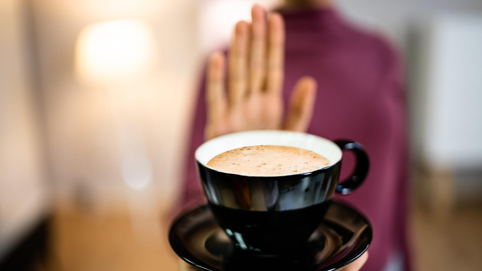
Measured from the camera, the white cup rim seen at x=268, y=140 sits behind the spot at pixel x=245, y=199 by 0.05 m.
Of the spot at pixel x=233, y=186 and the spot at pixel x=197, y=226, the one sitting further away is the spot at pixel x=197, y=226.
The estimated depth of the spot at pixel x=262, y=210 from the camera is 0.26 m.
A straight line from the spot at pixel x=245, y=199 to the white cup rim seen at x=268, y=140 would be 0.06 m long.
